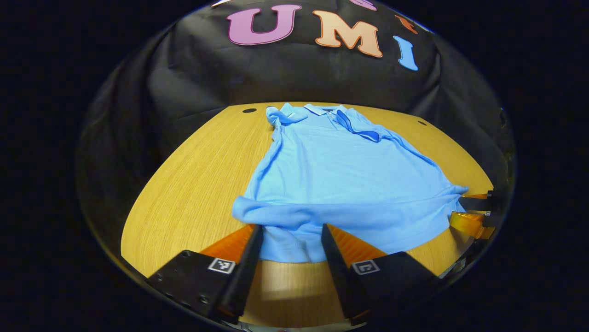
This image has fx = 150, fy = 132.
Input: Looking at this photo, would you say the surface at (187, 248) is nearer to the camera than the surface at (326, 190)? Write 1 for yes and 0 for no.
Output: 1
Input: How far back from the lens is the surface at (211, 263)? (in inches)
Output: About 2.4 inches
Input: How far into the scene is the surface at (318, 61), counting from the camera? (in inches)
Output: About 17.1 inches
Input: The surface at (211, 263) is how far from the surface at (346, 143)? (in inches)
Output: About 12.3 inches
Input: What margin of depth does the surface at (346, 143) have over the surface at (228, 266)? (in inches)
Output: About 9.2 inches
